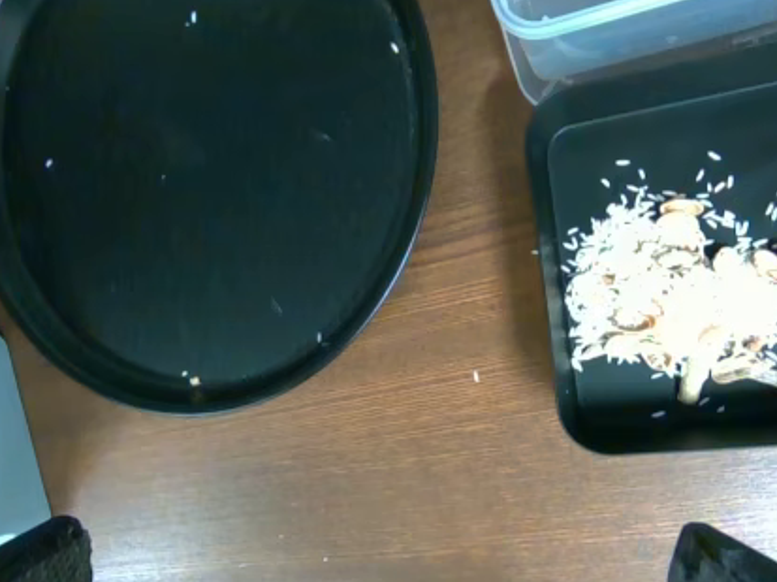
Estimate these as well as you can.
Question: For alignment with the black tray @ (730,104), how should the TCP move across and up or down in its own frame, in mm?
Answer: right: 183 millimeters, up: 46 millimeters

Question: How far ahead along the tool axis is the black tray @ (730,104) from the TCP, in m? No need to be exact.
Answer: 0.27 meters

